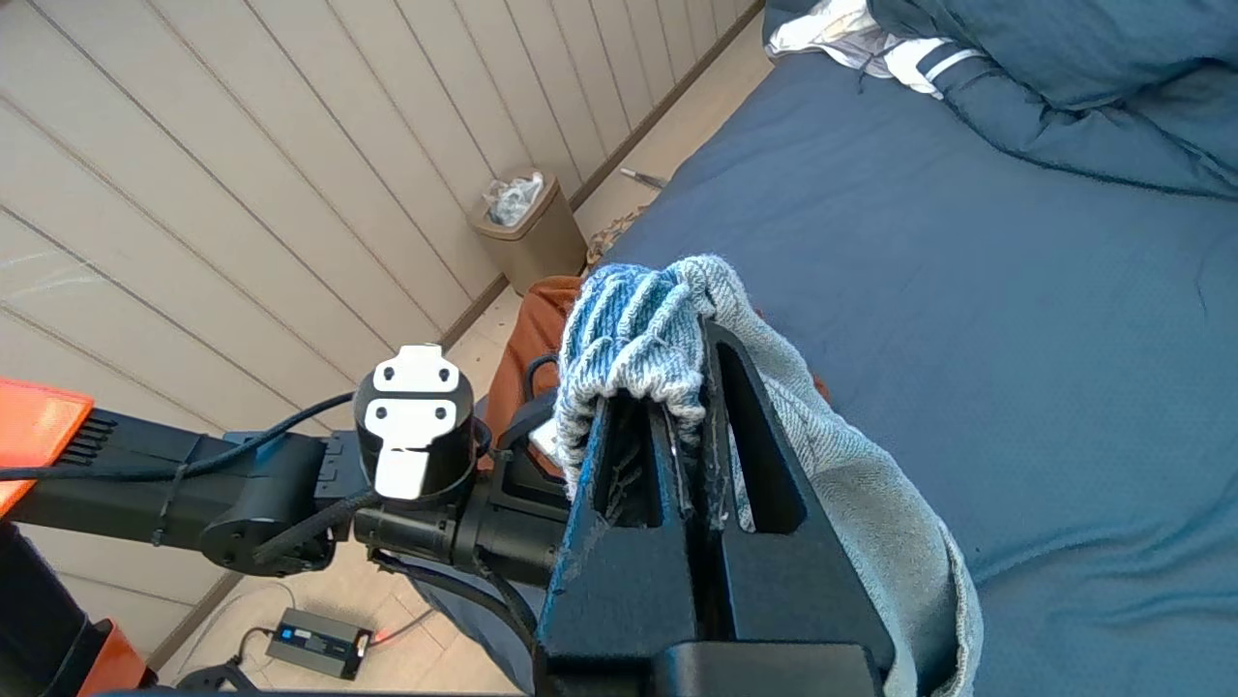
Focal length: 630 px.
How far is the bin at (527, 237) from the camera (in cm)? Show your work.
Real size ≈ 25.6 cm
Endpoints: (490, 256), (573, 216)
Apparent size = √((573 - 490)² + (256 - 216)²) = 92 px
Distance = focal length × real size / apparent size = 630 × 25.6 / 92 = 175.3 cm
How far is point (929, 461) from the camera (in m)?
0.699
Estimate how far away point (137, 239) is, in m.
1.127
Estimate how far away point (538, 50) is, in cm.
169.8
